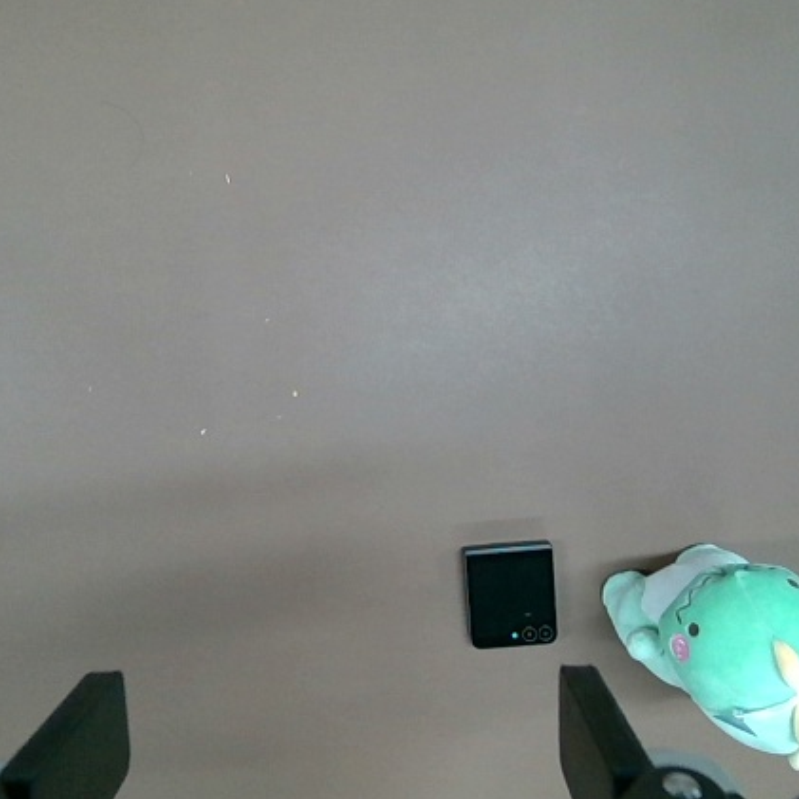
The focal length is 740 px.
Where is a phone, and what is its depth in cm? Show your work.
Position in the image: (511, 577)
Edge pixels: (507, 543), (514, 645)
Span in pixels = √((514 - 507)² + (645 - 543)²) = 102 px
Actual span ≈ 8.4 cm
Depth = focal length · actual span / span in pixels = 740 · 8.4 / 102 = 60.9 cm
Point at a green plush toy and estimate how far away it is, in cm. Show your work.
Position in the image: (735, 631)
Edge pixels: (691, 696), (793, 571)
Span in pixels = √((793 - 691)² + (696 - 571)²) = 161 px
Actual span ≈ 9.9 cm
Depth = focal length · actual span / span in pixels = 740 · 9.9 / 161 = 45.5 cm
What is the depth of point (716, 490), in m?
0.593
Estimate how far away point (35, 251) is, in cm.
58.6
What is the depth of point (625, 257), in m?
0.581
